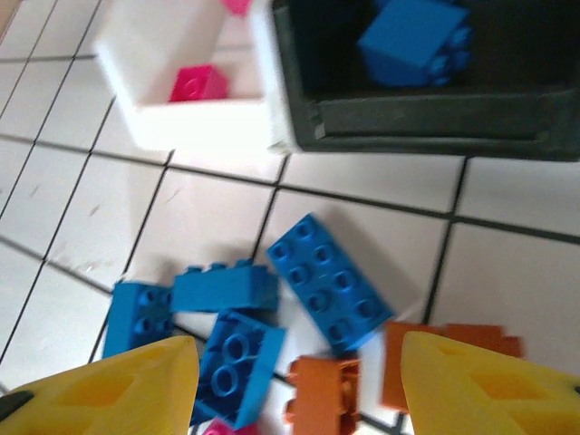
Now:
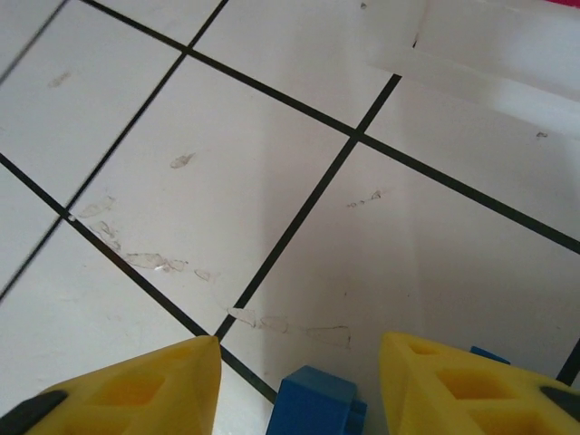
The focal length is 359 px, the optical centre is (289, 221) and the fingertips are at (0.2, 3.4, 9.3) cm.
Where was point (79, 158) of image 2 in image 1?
[47, 228]
